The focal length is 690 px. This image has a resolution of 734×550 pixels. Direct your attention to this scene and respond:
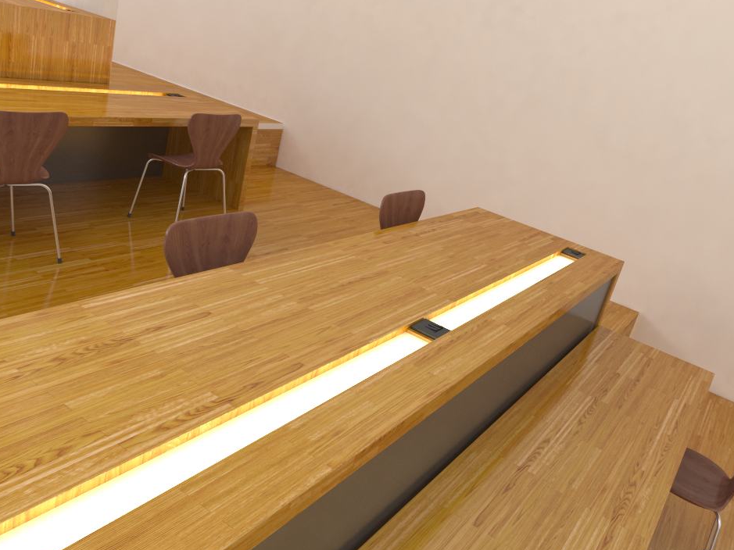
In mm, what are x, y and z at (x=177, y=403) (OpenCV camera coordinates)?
(-357, 243, 1310)

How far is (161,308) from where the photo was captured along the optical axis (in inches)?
65.2

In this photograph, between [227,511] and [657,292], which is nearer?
[227,511]

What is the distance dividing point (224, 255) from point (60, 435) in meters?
1.09

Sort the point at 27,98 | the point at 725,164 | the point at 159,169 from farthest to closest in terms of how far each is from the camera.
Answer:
the point at 159,169 → the point at 725,164 → the point at 27,98

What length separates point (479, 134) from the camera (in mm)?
4923

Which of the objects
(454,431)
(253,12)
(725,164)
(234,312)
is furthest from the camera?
(253,12)

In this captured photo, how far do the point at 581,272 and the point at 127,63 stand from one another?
5402 mm

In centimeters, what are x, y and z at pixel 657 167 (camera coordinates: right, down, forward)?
(182, -67, 434)

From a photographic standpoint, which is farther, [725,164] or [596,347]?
[725,164]

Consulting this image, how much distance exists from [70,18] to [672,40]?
3524mm

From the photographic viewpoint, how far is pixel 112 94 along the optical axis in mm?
3967

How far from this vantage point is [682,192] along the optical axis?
14.1ft

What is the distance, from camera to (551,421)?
7.40ft

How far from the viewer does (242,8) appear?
5.84m

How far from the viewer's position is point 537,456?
6.68ft

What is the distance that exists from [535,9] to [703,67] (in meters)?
1.13

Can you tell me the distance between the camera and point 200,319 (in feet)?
5.41

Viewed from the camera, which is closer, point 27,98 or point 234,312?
point 234,312

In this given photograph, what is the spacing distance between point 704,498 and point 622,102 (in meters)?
2.70

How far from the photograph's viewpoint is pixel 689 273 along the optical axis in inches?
171

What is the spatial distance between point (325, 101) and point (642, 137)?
96.4 inches

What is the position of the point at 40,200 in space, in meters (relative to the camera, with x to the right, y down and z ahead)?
(-1.82, -0.41, 3.85)
